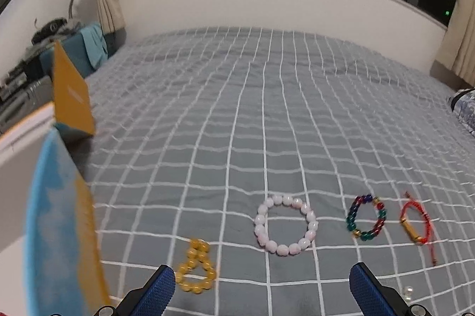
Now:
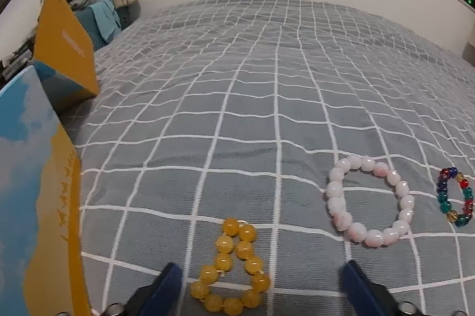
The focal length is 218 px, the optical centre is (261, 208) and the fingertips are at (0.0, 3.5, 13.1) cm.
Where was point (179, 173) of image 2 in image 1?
[164, 211]
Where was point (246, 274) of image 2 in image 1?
[203, 270]
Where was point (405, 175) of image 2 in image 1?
[317, 206]
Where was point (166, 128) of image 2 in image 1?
[153, 176]
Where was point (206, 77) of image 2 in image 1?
[181, 129]
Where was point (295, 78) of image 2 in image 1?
[248, 129]
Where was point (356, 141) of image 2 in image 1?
[284, 182]
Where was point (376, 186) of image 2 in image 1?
[293, 215]
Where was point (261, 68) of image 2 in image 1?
[224, 118]
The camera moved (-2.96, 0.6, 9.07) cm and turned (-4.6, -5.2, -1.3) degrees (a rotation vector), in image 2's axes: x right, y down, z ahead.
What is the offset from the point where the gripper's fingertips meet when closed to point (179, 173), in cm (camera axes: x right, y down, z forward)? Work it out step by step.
Match in image 1: (164, 211)
Lens distortion: too large to triangulate
Depth by eye ≈ 14.1 cm
Right of the camera ≈ -5.7 cm
Down from the camera ≈ -2.4 cm
Offset = (right, down, depth) - fingertips = (-5.7, -2.4, 14.1) - (0.0, 3.5, 13.1) = (-5.7, -5.9, 1.0) cm
Between the fingers? no
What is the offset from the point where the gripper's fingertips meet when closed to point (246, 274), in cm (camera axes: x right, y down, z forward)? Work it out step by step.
Match in image 1: (203, 270)
Lens distortion: too large to triangulate
Depth by eye ≈ 11.1 cm
Right of the camera = (x - centre x) * depth / focal length = (246 - 261) * 11.1 / 218 = -0.8 cm
Down from the camera = (y - centre y) * depth / focal length = (274 - 208) * 11.1 / 218 = 3.4 cm
Offset = (right, down, depth) - fingertips = (-0.8, 3.4, 11.1) - (0.0, 3.5, 13.1) = (-0.8, -0.1, -2.0) cm
Between the fingers? yes
